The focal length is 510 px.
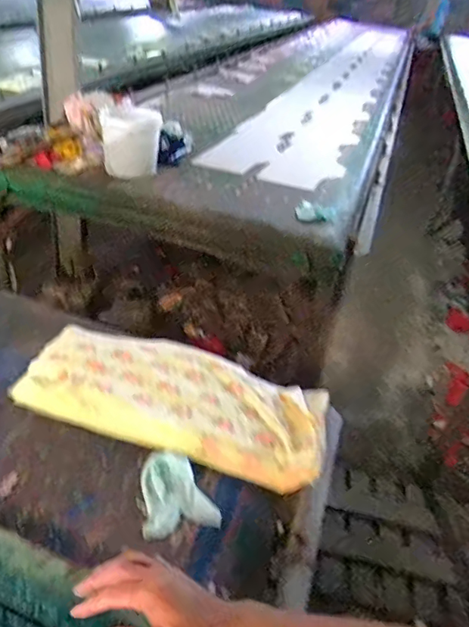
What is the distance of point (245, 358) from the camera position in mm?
2630

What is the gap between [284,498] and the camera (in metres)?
0.801

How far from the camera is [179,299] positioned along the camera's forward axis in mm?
2548

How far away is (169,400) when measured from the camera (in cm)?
90.6

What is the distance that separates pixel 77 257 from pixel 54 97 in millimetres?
739

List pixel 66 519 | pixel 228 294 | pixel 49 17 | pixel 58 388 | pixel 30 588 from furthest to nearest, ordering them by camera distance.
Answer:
pixel 228 294
pixel 49 17
pixel 58 388
pixel 66 519
pixel 30 588

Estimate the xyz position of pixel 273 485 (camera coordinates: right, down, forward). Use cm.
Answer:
(6.1, 27.2, 82.7)

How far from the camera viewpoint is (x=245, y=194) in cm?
180.0

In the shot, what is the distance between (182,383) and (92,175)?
1026 millimetres

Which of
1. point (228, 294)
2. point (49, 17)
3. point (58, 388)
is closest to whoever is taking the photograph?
point (58, 388)

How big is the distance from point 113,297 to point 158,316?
0.794ft

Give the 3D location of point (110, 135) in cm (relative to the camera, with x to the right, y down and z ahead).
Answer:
(-41.8, -60.0, 170.8)

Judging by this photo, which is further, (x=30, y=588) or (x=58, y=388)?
(x=58, y=388)

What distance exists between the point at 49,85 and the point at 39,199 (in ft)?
2.439

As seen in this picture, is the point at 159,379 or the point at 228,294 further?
the point at 228,294

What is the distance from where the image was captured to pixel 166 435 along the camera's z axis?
0.845m

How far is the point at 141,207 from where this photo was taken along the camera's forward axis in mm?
1724

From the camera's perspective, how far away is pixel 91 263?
99.05 inches

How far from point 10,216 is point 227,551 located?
1512 millimetres

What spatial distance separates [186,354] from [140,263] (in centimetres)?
154.8

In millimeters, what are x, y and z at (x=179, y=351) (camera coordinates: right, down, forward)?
(-114, 79, 1060)

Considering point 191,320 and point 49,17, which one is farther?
point 191,320

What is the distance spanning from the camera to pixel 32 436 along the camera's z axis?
81.3 cm
